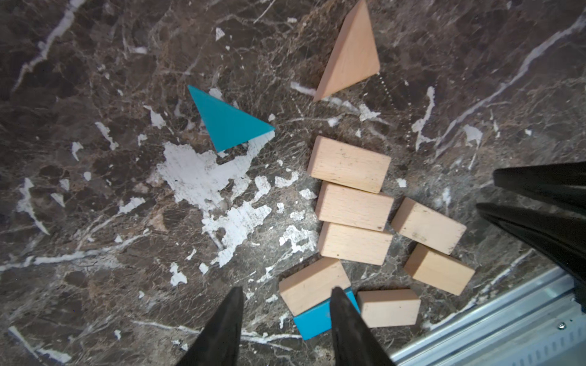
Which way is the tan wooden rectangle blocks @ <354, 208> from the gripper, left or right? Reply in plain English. The lateral correction needed for the tan wooden rectangle blocks @ <354, 208> is to the right.
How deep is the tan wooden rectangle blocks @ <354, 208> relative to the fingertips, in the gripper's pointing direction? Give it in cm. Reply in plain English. To be level with the tan wooden rectangle blocks @ <354, 208>, the gripper must still advance 7.9 cm.
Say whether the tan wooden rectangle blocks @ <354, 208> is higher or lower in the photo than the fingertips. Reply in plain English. The tan wooden rectangle blocks @ <354, 208> is higher in the photo.
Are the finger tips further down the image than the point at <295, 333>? No.
